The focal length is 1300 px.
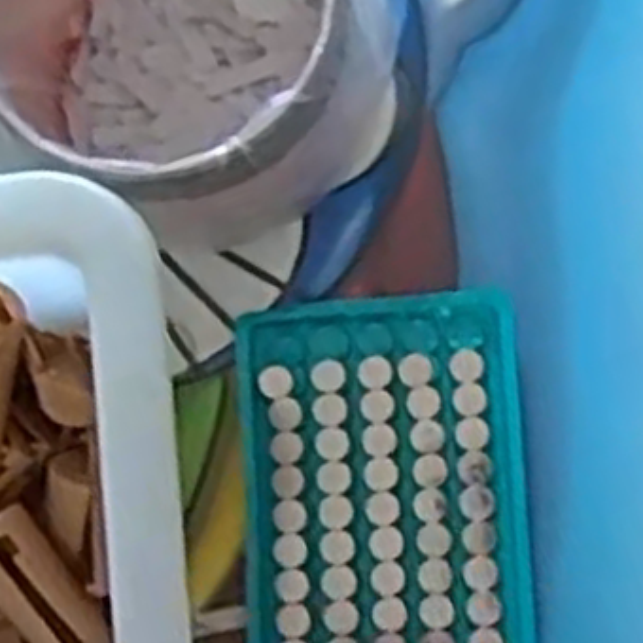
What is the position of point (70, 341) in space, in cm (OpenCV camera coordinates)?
(-7.5, 0.6, 40.0)

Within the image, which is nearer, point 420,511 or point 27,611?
point 27,611

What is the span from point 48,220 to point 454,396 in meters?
0.15

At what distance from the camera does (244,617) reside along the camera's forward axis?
43.9 centimetres

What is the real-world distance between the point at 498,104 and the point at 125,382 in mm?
185

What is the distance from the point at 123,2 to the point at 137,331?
164 millimetres

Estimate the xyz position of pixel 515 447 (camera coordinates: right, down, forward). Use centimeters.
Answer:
(6.5, 4.2, 43.1)

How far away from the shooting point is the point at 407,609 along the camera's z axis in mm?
424

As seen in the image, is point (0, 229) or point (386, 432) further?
point (386, 432)

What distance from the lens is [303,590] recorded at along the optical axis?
43.1 centimetres

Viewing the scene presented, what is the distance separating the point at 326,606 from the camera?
16.87 inches

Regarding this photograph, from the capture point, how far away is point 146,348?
35.1cm

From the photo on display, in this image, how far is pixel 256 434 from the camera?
0.45m

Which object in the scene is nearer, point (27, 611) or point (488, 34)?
point (27, 611)

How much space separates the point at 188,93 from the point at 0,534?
0.17m

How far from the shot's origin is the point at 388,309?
44.4 cm

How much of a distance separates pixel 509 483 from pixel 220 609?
4.19 inches

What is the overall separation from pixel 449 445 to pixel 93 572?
12.7cm

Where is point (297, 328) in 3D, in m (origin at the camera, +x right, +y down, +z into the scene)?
(-0.008, 0.002, 0.448)

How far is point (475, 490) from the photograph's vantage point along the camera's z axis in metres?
0.43

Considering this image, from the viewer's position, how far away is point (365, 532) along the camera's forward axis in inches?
16.96
